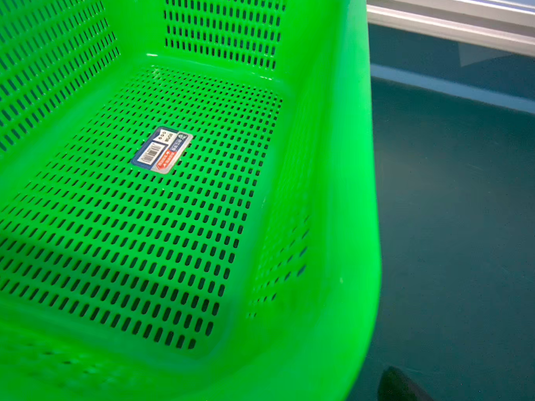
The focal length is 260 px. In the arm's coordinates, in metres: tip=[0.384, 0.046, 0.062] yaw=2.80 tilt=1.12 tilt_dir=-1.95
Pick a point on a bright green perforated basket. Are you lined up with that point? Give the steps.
Bright green perforated basket: pixel (101, 302)
Spot straight below the gripper: (228, 393)
Error right in the picture: about -0.077 m
Error up in the picture: about 0.045 m
Picture right, in the arm's axes = (cos(yaw), sin(yaw)) = (cos(2.80), sin(2.80)) = (-0.942, 0.335)
Picture up, in the arm's axes = (-sin(yaw), cos(yaw)) = (-0.335, -0.942)
Move = error right * picture right + error up * picture up = -0.077 * (-0.942, 0.335) + 0.045 * (-0.335, -0.942) = (0.057, -0.068) m
New position = tip + move = (0.384, 0.046) + (0.057, -0.068) = (0.441, -0.022) m
Length of the move = sqrt(0.057^2 + (-0.068)^2) = 0.089 m
Lined up (within 0.02 m)? 0.089 >= 0.02, so no
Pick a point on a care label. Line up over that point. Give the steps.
Care label: pixel (158, 155)
Spot straight below the gripper: (228, 393)
Error right in the picture: about -0.065 m
Error up in the picture: about 0.168 m
Picture right, in the arm's axes = (cos(yaw), sin(yaw)) = (cos(2.80), sin(2.80)) = (-0.942, 0.335)
Picture up, in the arm's axes = (-sin(yaw), cos(yaw)) = (-0.335, -0.942)
Move = error right * picture right + error up * picture up = -0.065 * (-0.942, 0.335) + 0.168 * (-0.335, -0.942) = (0.005, -0.180) m
New position = tip + move = (0.384, 0.046) + (0.005, -0.180) = (0.389, -0.134) m
Length of the move = sqrt(0.005^2 + (-0.180)^2) = 0.180 m
Lined up before moving (within 0.02 m)? 0.180 >= 0.02, so no
